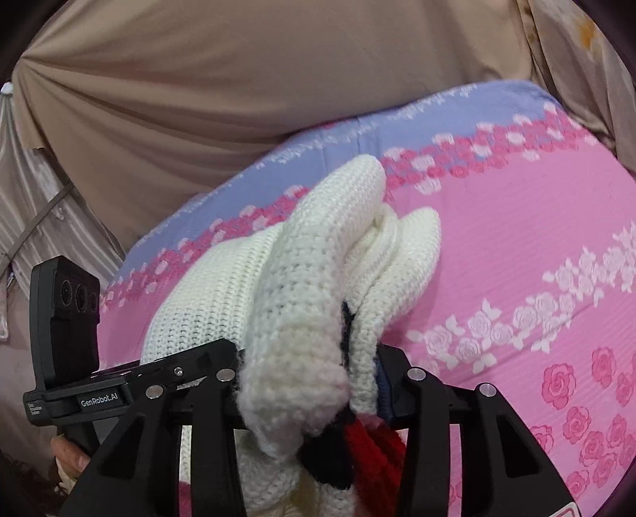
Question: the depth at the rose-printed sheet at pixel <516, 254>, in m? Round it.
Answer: 0.19 m.

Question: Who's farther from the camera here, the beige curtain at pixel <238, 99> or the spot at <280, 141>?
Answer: The spot at <280, 141>.

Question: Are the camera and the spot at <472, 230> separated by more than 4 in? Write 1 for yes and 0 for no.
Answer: 1

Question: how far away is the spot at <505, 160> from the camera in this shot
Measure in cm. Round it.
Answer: 26 cm.

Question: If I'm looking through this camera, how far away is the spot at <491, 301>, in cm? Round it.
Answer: 18 cm.

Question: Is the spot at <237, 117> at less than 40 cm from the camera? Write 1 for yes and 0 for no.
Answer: 0

